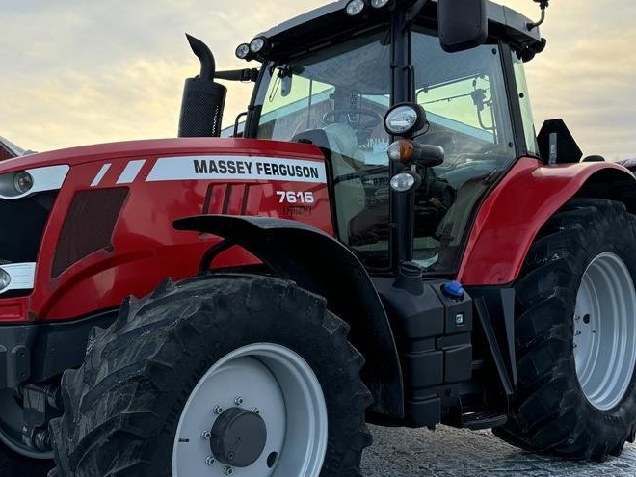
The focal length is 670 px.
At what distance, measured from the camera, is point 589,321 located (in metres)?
3.66

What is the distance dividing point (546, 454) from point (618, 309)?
925mm

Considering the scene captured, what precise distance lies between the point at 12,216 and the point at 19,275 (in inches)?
8.6

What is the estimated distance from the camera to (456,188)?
3265 mm

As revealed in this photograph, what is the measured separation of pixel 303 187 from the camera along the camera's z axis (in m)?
2.83

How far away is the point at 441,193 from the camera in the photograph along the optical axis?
127 inches

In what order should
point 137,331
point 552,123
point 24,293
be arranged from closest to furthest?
point 137,331
point 24,293
point 552,123

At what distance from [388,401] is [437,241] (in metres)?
0.91

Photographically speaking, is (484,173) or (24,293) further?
(484,173)

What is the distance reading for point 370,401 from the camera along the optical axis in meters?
2.27

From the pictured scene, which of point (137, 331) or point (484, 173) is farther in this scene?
point (484, 173)

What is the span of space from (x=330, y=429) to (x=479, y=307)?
1.10 m

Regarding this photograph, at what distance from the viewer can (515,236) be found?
10.2 feet

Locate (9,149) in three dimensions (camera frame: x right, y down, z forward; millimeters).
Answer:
(-8787, -2522, 18767)

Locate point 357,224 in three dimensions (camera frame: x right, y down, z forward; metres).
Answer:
(0.18, -0.06, 3.06)

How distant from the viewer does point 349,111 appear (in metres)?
3.13

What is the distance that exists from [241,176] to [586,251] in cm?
173

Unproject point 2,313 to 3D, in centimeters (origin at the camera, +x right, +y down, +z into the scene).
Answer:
(-108, 26, 222)

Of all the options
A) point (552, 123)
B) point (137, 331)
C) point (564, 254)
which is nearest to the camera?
point (137, 331)

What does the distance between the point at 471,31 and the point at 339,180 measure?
855 mm

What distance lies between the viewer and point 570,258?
10.4ft

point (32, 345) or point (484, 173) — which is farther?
point (484, 173)

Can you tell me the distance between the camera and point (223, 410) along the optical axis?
2.11 meters
